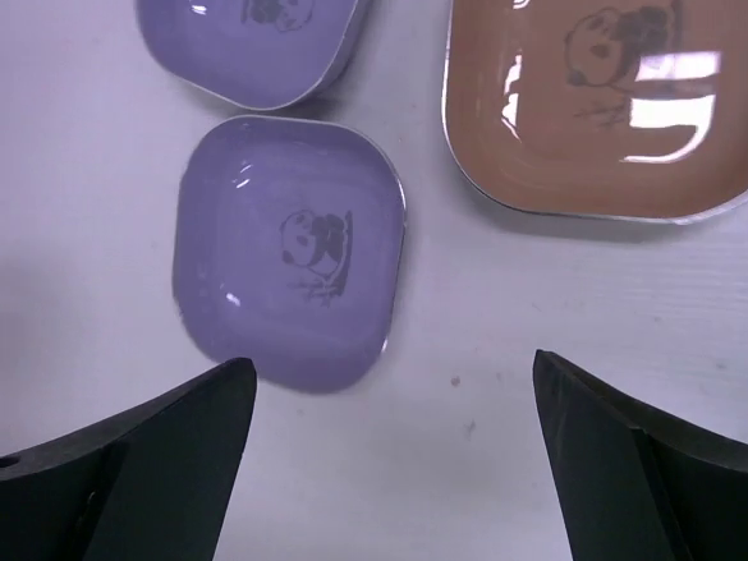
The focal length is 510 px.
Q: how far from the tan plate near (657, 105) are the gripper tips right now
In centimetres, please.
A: Around 17.6 cm, I'd say.
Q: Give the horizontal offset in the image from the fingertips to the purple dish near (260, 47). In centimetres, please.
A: It's 8.4 cm left.
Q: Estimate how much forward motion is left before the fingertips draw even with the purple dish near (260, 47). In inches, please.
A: 8.9 in.
